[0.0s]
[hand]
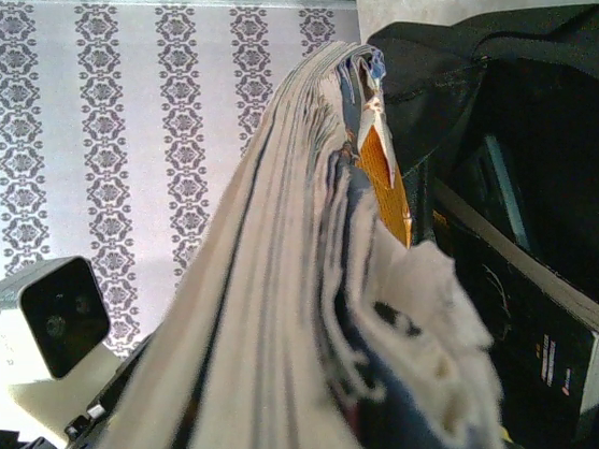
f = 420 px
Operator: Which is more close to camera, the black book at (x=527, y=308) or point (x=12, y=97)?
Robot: the black book at (x=527, y=308)
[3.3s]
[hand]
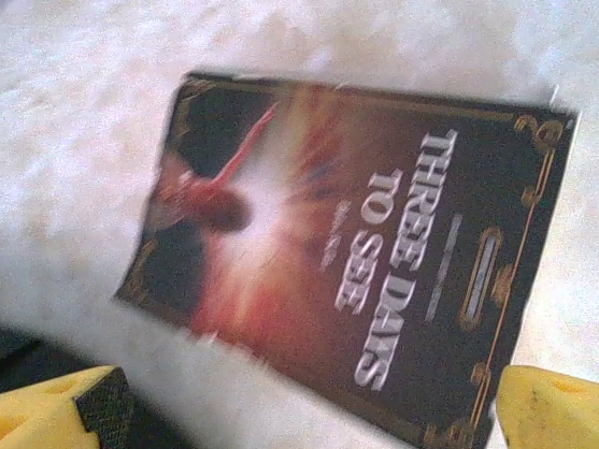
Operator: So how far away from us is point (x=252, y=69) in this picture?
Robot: about 9.7 inches
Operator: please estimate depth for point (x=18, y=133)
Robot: about 14.2 inches
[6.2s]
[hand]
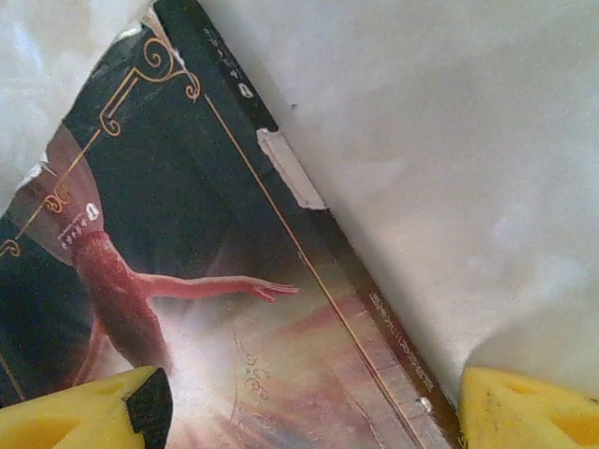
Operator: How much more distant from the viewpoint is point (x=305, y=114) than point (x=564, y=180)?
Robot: about 0.9 inches
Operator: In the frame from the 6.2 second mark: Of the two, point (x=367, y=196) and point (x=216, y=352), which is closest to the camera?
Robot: point (x=367, y=196)
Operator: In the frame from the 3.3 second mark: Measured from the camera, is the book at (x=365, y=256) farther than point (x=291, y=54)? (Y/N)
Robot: N
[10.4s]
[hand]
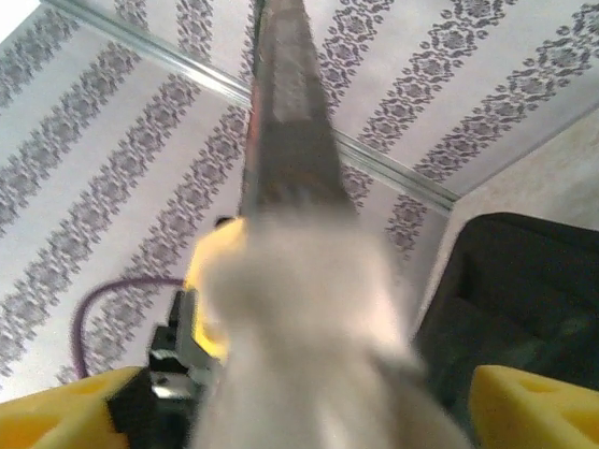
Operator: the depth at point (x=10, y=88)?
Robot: about 30.8 inches
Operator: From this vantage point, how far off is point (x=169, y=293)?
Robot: about 29.1 inches
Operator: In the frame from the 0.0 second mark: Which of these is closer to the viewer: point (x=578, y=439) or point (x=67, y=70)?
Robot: point (x=578, y=439)
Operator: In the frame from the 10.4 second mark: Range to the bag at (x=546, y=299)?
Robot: about 12.2 inches
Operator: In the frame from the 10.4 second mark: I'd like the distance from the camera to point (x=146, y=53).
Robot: about 33.7 inches
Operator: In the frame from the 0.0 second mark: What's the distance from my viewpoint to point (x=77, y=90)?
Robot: about 29.2 inches
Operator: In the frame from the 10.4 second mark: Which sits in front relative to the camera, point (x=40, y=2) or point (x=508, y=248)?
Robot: point (x=508, y=248)
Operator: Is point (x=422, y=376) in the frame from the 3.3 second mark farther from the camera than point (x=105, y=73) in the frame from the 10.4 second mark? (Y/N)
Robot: N
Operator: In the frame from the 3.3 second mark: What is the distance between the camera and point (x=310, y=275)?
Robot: about 7.9 inches
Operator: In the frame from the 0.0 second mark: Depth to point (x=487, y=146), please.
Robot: about 12.8 inches
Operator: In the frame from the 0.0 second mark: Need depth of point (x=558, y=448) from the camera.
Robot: about 12.3 inches
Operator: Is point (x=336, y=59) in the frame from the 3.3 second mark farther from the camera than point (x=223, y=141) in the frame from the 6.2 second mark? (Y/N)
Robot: Y
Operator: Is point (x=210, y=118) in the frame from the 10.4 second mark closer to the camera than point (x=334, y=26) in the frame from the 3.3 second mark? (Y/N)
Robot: N
